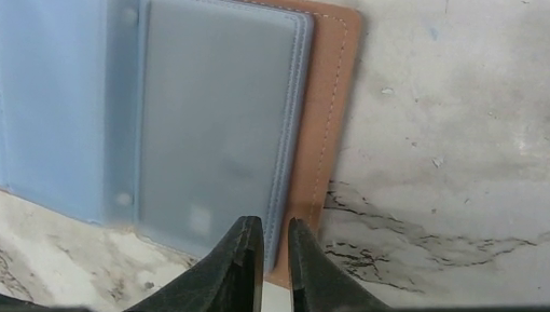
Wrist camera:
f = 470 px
- whether the spot at pixel (x=293, y=299) is farther from the viewer than the spot at pixel (x=412, y=212)
(Y/N)
- N
- Give the 3D distance separating the spot at pixel (x=235, y=55) and the spot at pixel (x=412, y=212). Tell me briefly.
- roughly 0.080 m
- Estimate, in the real 3D scene, the distance from the spot at pixel (x=356, y=51) to the spot at pixel (x=293, y=299). Tell me briefly.
- Roughly 0.084 m in a straight line.
- What's the camera depth reading for the spot at pixel (x=356, y=51)? Tell me briefly.
- Close to 0.149 m.
- farther from camera: the spot at pixel (x=108, y=201) than the spot at pixel (x=485, y=105)? (Y/N)
- Y
- Distance from the spot at pixel (x=115, y=0) to the spot at pixel (x=108, y=201)? Answer in a sentence.
- They're about 0.077 m apart.
